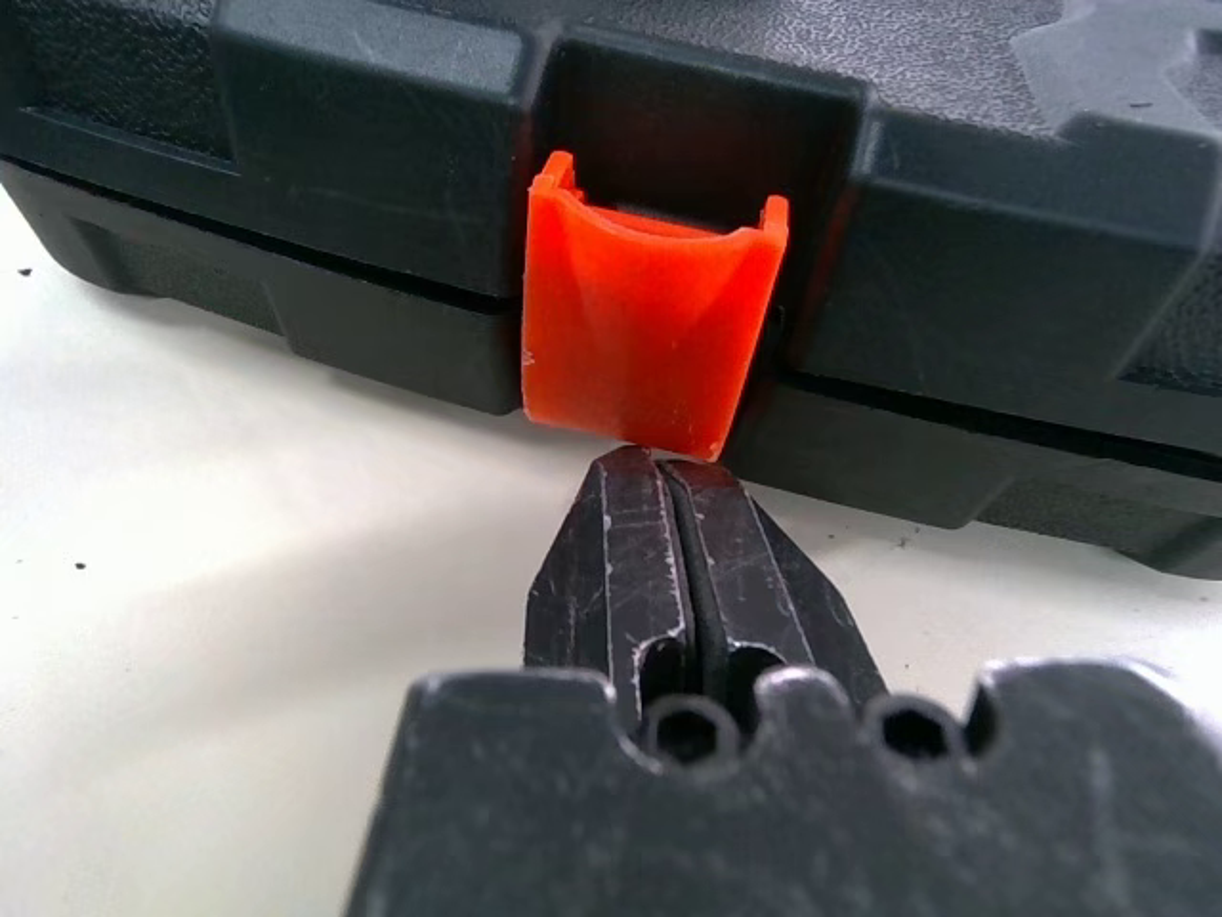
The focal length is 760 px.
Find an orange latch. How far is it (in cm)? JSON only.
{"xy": [642, 310], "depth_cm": 8.0}
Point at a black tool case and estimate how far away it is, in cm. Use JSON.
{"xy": [990, 348], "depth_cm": 7.6}
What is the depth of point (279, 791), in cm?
9.2
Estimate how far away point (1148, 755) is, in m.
0.045
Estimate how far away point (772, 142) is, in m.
0.074
